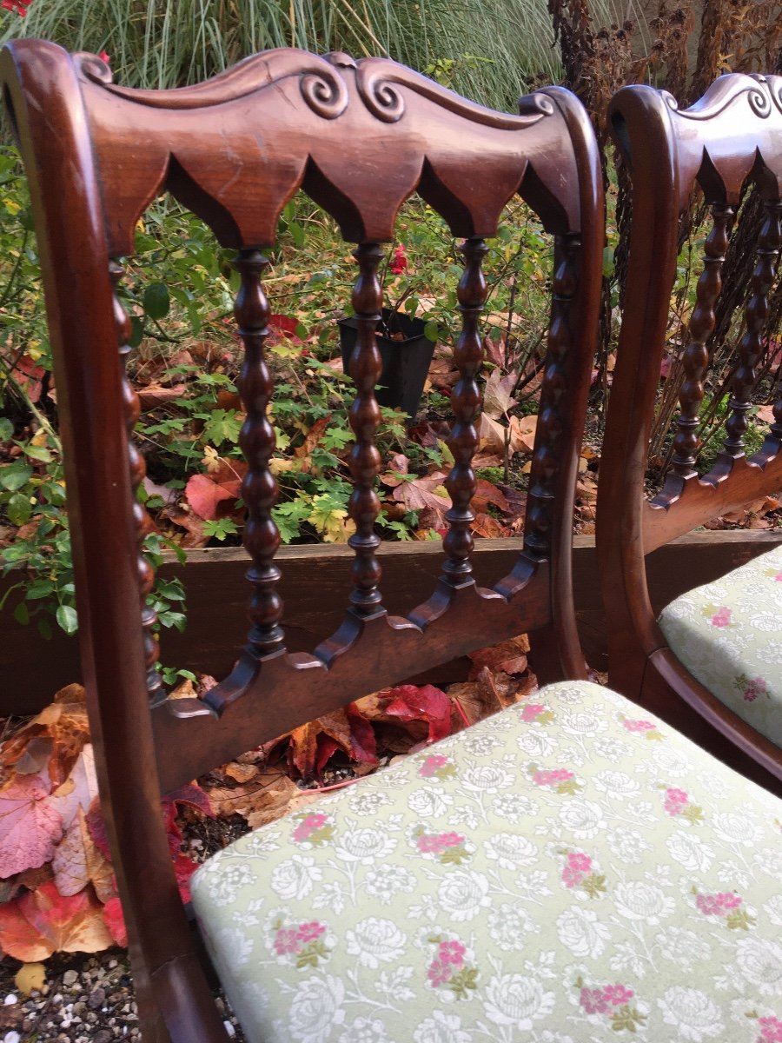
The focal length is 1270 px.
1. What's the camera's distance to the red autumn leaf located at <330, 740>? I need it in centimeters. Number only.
133
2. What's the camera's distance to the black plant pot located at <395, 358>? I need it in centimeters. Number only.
154
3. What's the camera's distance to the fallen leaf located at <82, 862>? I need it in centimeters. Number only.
115
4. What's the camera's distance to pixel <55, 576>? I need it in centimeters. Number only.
115
